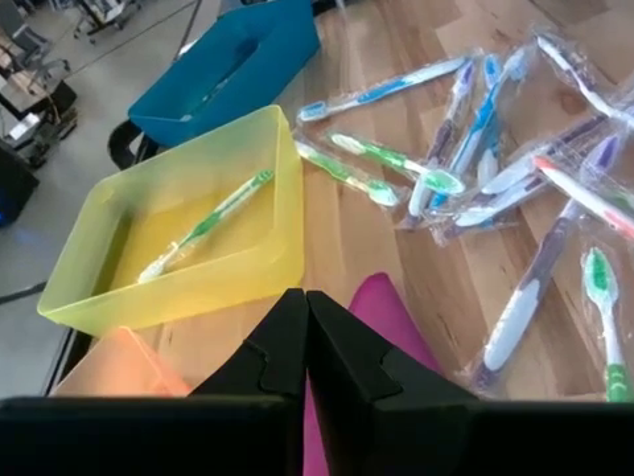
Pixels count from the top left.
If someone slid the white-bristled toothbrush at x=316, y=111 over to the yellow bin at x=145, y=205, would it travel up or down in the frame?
down
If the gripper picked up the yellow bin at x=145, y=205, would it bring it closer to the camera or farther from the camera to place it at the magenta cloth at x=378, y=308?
closer
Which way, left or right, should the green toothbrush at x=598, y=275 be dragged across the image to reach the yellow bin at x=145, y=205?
left
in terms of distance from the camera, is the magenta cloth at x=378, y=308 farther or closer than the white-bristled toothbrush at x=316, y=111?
closer
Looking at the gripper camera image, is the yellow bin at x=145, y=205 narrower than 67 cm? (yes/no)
yes
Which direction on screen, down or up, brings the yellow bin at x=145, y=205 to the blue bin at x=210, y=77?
up
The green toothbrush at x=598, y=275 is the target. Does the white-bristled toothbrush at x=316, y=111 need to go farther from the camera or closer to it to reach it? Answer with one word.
closer
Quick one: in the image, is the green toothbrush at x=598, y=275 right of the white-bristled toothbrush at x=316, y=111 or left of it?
right
